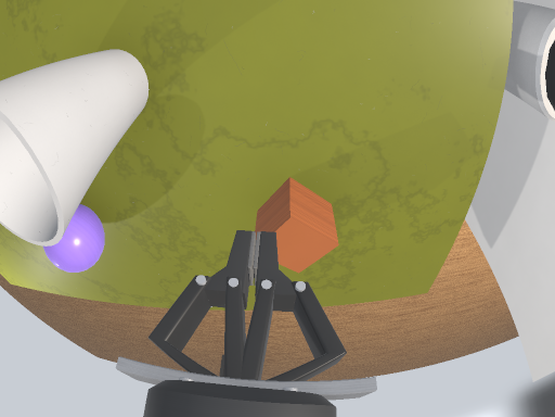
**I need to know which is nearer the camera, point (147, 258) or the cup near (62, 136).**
In the comparison between point (147, 258) and the cup near (62, 136), the closer to the camera is the cup near (62, 136).

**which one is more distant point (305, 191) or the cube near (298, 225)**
Of the two, point (305, 191) and the cube near (298, 225), the farther is point (305, 191).

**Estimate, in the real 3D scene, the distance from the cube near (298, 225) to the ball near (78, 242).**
From the cube near (298, 225) to the ball near (78, 242) it is 18.4 cm.

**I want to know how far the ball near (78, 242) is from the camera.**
The camera sees the ball near (78, 242) at a depth of 18.0 cm.

